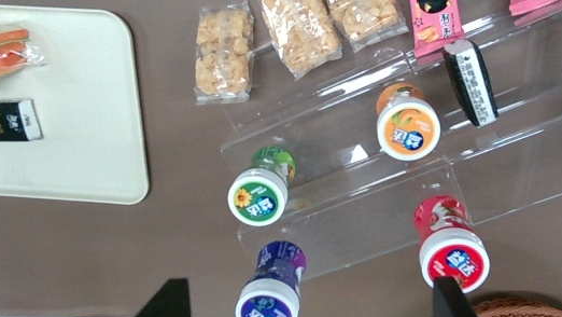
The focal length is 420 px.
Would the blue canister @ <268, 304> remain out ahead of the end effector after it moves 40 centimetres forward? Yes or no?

No

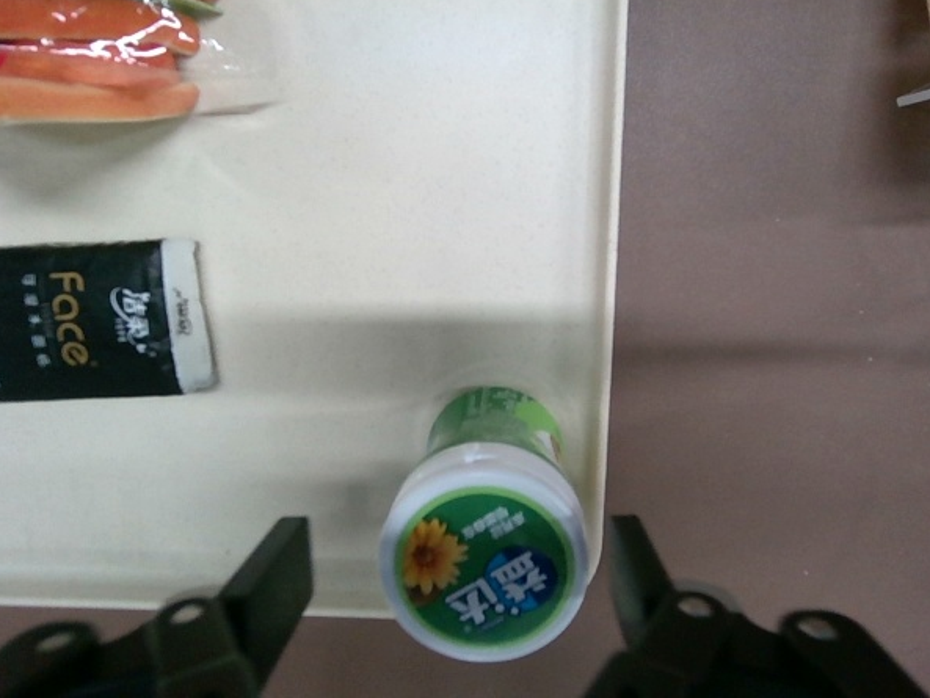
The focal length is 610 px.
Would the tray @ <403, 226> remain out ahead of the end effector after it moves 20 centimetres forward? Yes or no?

No

